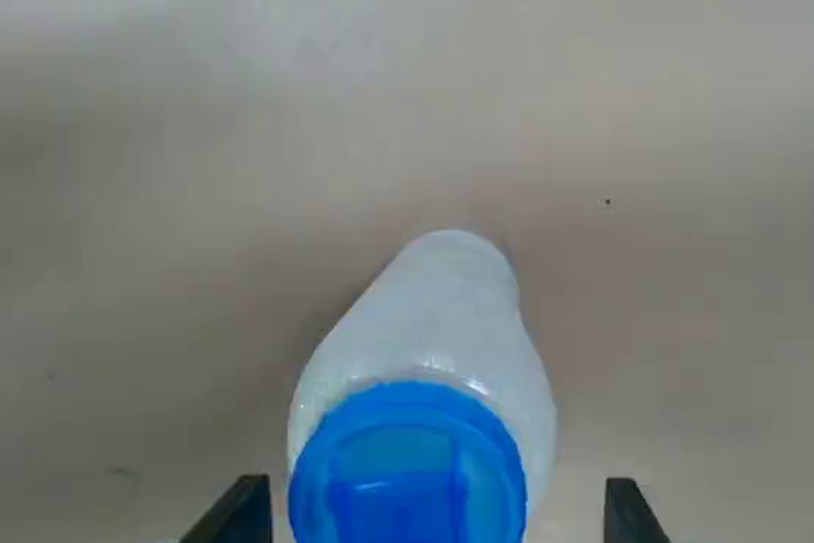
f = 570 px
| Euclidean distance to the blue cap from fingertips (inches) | 1.0 |
